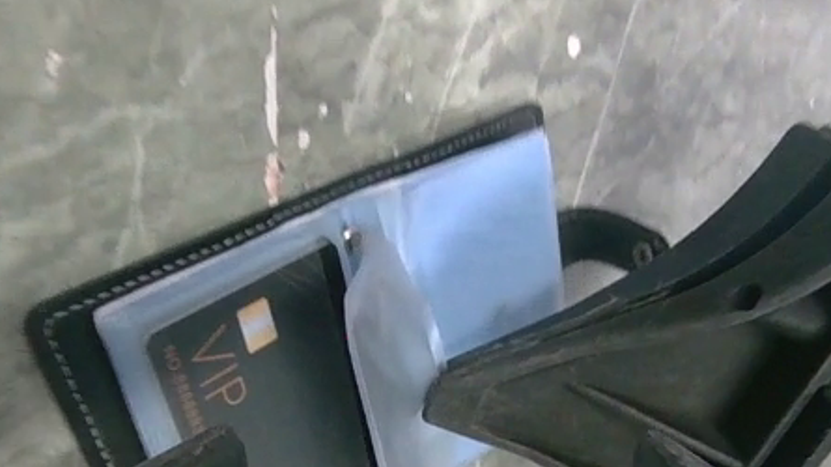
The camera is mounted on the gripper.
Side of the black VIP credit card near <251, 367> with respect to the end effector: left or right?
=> left
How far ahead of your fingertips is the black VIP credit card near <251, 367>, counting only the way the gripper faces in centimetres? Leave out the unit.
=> 3.2
